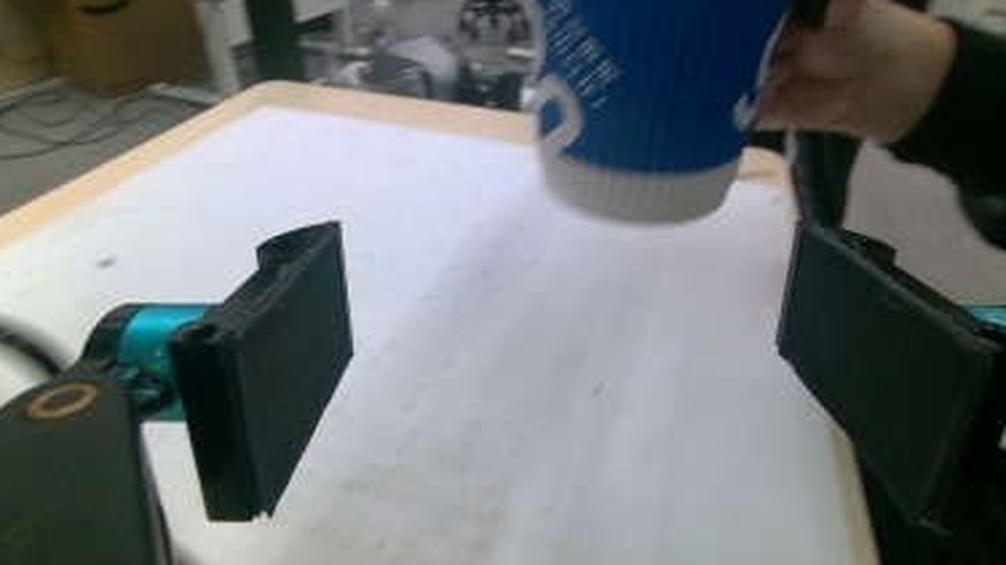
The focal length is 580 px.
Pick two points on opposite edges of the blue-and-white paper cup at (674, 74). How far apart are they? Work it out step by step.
Real size ≈ 5.7 cm
Edges: (536, 74), (763, 74)
Size in the image = 763 - 536 = 227 px
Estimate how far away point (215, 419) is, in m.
0.068
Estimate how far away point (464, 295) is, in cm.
35.6
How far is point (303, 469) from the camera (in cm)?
25.4
